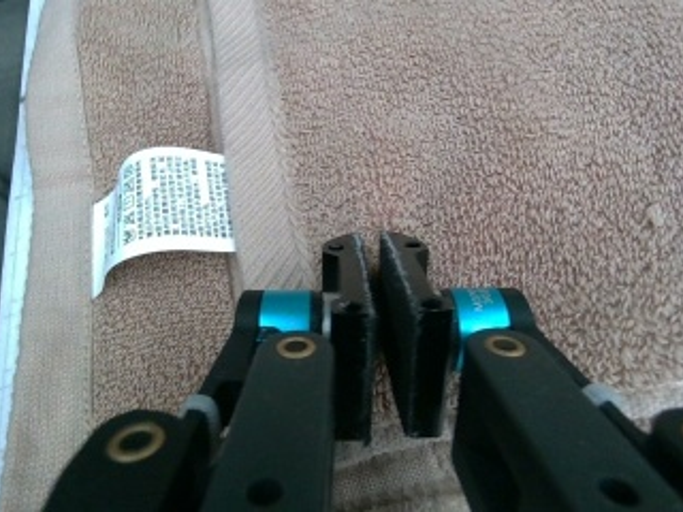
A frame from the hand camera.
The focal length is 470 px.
Operator: I need to know if the label near <173, 201> is closer than 9 in to the camera.
Robot: yes
Operator: How long would a straight line from the towel near <564, 161> to the spot at pixel <77, 325> be? No need to be exact.
Robot: 6 in
Operator: please estimate depth for the towel near <564, 161>
No need to be exact.
Robot: 6 in
Operator: For my depth test, please say which of the spot at pixel <673, 178> and the spot at pixel <355, 427> is the farther object.
Robot: the spot at pixel <673, 178>
Operator: Does the spot at pixel <449, 338> lie farther from the camera than the spot at pixel <77, 325>?
Robot: no
